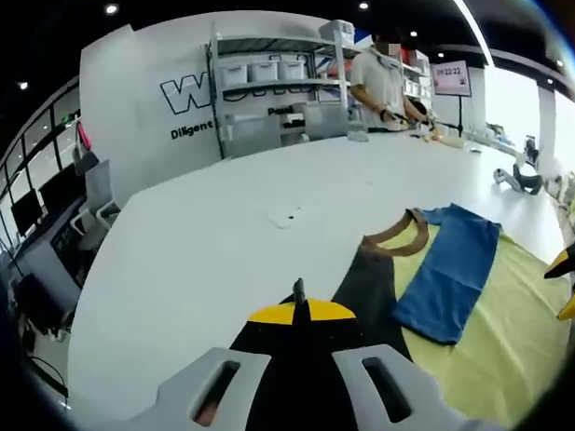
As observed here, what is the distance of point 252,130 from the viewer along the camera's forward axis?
5.640 ft

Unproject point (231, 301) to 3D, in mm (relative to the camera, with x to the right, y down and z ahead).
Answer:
(-68, 104, 217)

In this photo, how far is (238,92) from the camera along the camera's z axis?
6.735 ft

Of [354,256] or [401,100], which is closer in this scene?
[354,256]

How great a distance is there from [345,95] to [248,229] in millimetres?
2385

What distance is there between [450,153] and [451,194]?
0.582 m

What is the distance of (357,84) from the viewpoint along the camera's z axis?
1.111 m

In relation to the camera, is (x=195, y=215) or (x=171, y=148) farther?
(x=171, y=148)

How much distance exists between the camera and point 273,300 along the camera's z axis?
21.4 centimetres

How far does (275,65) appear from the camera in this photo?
1.637m

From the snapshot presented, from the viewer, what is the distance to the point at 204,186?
0.587m

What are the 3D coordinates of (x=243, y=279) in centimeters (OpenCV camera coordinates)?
(-5.8, 8.4, 24.6)

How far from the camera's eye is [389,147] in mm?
783

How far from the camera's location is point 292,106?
2.492 metres

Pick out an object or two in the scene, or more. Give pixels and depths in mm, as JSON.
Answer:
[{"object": "dark sleeve", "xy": [365, 288], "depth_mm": 204}]

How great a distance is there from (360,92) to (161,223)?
140.0 centimetres

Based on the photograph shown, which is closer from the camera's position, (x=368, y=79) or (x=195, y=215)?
(x=195, y=215)

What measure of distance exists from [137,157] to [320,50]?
111.19 inches
